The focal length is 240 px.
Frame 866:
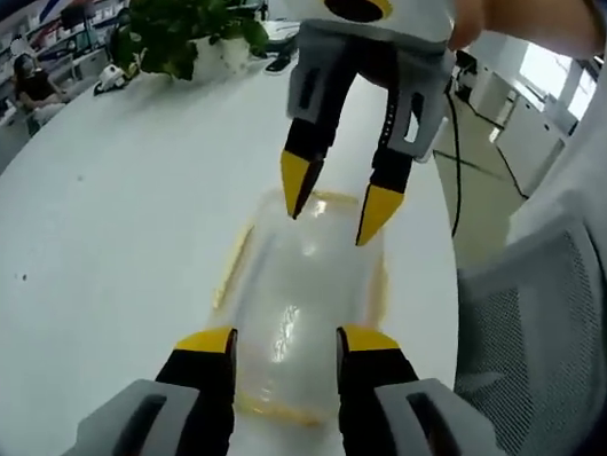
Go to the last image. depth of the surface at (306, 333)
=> That's 0.209 m.
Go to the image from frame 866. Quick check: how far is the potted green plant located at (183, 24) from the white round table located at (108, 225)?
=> Somewhere around 0.408 m.
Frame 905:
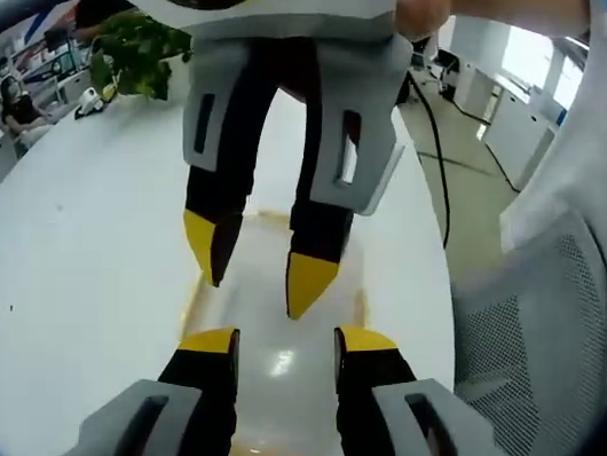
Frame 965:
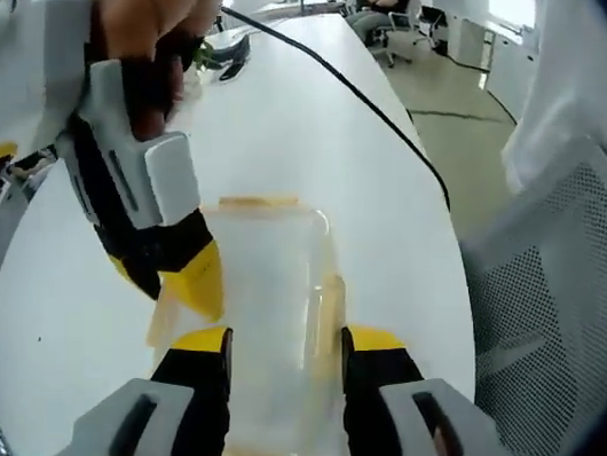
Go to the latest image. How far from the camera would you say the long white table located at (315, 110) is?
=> It's roughly 0.365 m from the lens.
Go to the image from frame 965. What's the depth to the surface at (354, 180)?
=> Estimated at 0.270 m.
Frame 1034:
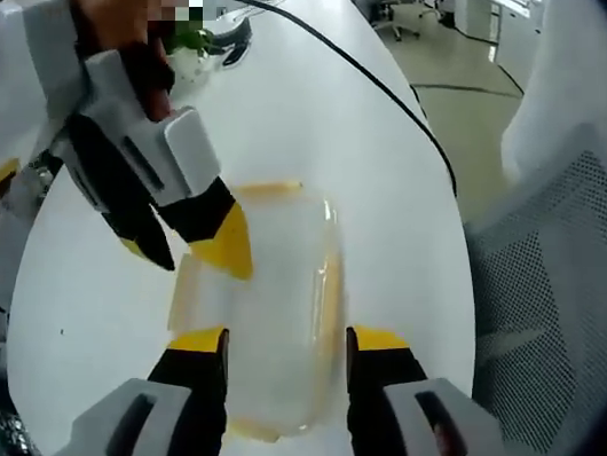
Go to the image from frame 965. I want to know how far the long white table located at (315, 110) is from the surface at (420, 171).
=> Best guess: 0.202 m.
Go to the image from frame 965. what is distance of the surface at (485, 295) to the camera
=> Somewhere near 0.182 m.
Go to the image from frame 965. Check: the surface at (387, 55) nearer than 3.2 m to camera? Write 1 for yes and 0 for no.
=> 1
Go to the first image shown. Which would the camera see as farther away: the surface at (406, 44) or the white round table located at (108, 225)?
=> My answer is the white round table located at (108, 225).
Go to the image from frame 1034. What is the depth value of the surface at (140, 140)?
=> Roughly 0.063 m from the viewpoint.
